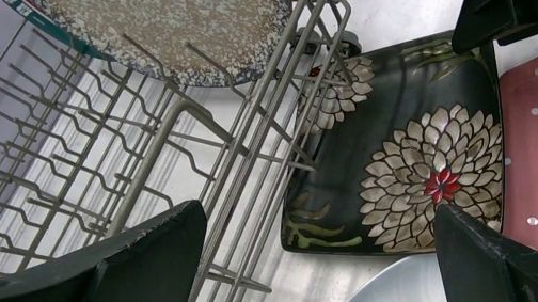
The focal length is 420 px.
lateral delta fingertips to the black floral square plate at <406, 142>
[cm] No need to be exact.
Right 7 cm.
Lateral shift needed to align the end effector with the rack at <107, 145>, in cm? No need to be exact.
Left 27 cm.
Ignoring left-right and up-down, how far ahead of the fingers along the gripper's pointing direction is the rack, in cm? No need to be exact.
25 cm.
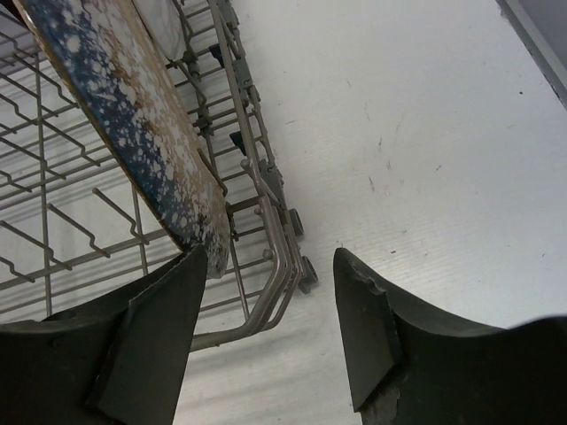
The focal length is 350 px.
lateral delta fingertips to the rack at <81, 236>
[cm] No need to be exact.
Left 22 cm.
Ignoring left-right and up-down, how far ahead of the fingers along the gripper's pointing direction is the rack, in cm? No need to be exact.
15 cm.
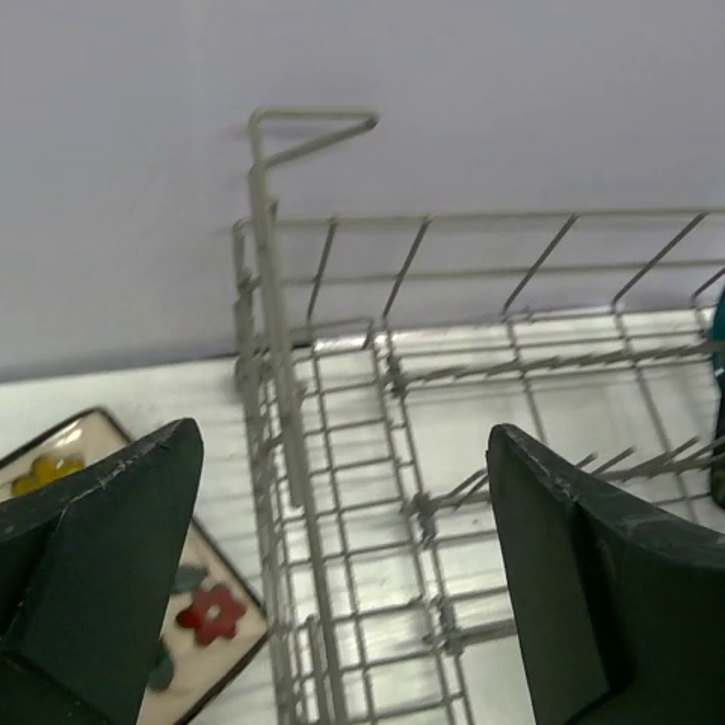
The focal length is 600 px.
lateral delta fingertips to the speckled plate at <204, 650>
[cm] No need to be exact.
Left 10 cm.
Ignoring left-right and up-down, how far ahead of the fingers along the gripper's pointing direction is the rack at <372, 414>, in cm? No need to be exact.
20 cm.
